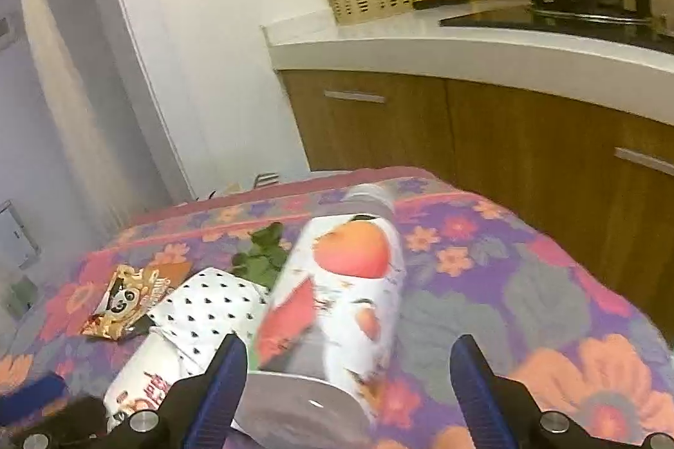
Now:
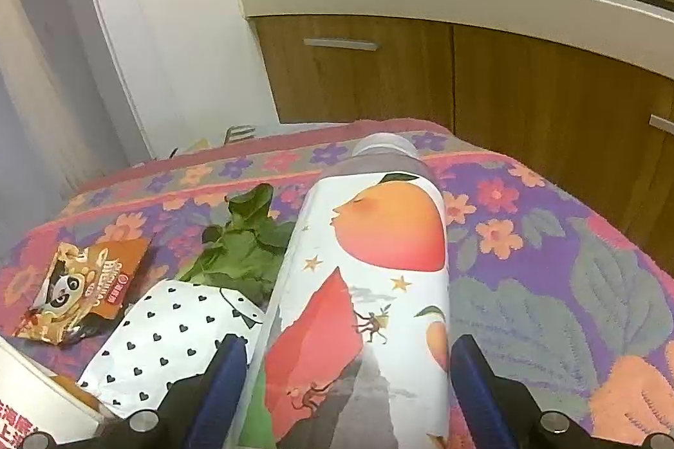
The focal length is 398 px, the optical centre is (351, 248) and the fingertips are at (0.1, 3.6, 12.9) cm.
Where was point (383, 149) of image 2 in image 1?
[363, 196]
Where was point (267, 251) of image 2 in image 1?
[277, 270]
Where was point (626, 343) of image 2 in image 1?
[542, 339]
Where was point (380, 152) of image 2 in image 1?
[361, 198]
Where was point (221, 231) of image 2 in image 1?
[245, 257]
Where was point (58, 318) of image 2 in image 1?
[117, 320]
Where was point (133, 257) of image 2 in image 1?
[179, 276]
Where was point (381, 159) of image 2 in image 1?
[359, 203]
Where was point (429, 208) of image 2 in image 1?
[381, 239]
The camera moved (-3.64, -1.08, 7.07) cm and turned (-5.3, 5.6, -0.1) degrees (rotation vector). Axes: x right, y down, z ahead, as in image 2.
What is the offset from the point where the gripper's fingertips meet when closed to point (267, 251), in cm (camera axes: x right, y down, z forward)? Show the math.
In image 1: (277, 270)
Lens distortion: small
Without the rotation = (277, 270) rotated by (5.3, -5.6, 0.1) degrees = (236, 233)
Disparity in x = 236 - 267 = -31 px
Pixels from centre = 236 - 351 = -115 px
Depth = (focal length * move right - pixels from centre * move ahead) / disparity = (398 * (-3.64) - (-115) * 7.07) / (-31) = (-1448.72 - (-813.05)) / (-31) = -635.67 / (-31) = 20.5 cm
Right of the camera = (x - centre x) * depth / focal length = (267 - 351) * 20.5 / 398 = -4.3 cm
Down from the camera = (y - centre y) * depth / focal length = (251 - 248) * 20.5 / 398 = 0.2 cm
From the fingertips = (right, down, depth) - fingertips = (-4.3, 0.2, 20.5) - (0.1, 3.6, 12.9) = (-4.4, -3.4, 7.6) cm
Would closing now pinch that exact spot? no
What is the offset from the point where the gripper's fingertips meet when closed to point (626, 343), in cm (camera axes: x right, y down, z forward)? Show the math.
In image 1: (542, 339)
Lens distortion: too large to triangulate
Depth by eye ≈ 14.5 cm
Right of the camera ≈ 12.5 cm
Down from the camera ≈ 4.4 cm
From the fingertips = (right, down, depth) - fingertips = (12.5, 4.4, 14.5) - (0.1, 3.6, 12.9) = (12.4, 0.8, 1.6) cm
Would closing now pinch that exact spot? no
